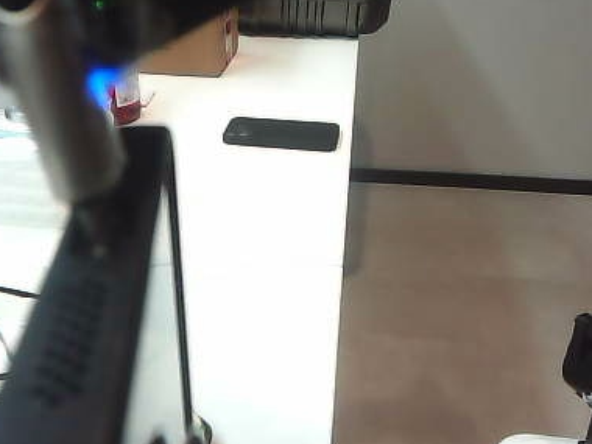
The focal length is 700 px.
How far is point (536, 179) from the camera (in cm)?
225.1
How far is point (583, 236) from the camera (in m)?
2.061
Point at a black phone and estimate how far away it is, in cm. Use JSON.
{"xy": [253, 133], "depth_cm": 101.9}
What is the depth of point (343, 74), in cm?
124.9
